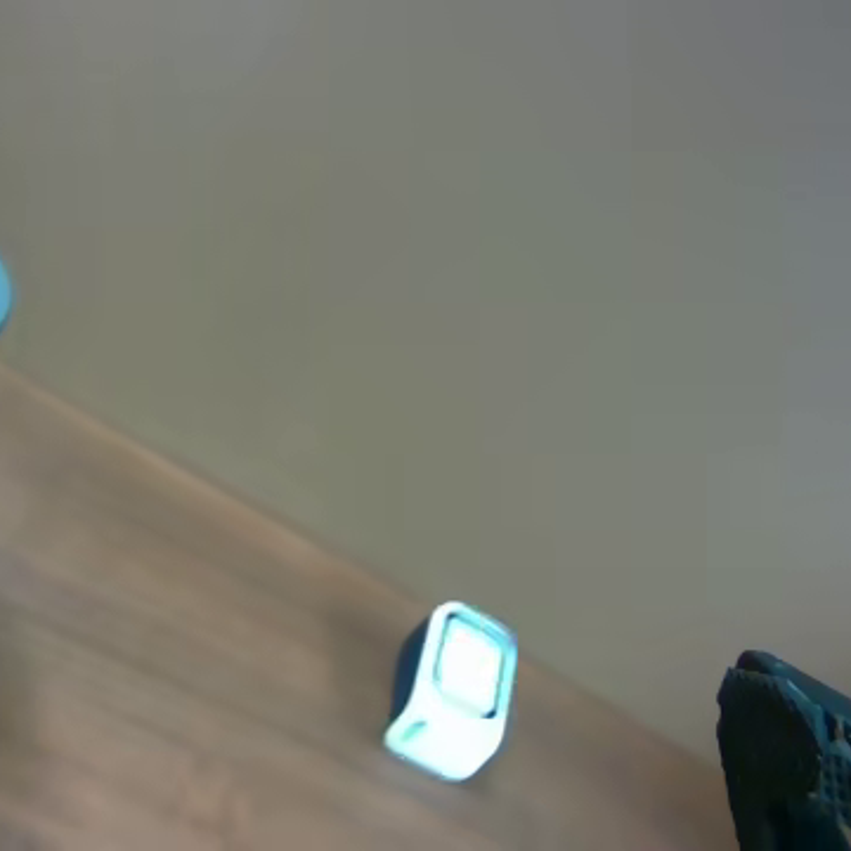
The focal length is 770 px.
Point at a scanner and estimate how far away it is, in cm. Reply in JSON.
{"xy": [452, 693], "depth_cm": 65.3}
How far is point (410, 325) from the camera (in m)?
0.668
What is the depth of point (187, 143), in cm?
61.5
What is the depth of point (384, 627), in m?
0.773
